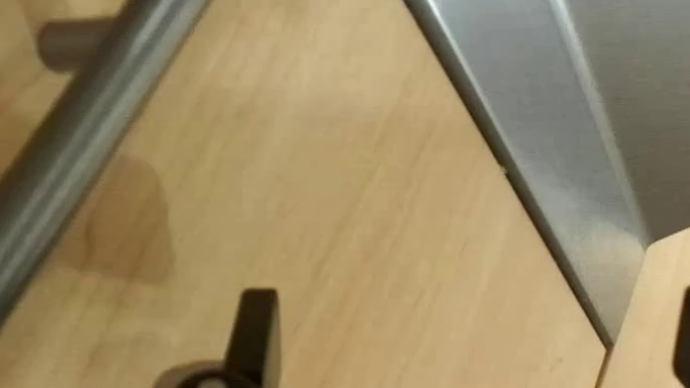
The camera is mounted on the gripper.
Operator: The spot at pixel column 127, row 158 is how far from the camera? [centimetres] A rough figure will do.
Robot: 16 centimetres.
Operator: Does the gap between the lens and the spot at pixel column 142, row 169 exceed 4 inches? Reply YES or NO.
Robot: YES.
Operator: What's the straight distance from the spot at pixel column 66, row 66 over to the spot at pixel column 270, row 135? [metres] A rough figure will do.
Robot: 0.06 metres.
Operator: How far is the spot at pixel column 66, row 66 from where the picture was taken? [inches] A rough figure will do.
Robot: 6 inches.
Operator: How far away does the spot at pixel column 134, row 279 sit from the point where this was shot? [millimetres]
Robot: 159 millimetres.
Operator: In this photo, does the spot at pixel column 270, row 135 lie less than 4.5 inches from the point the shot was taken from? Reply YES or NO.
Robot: NO.
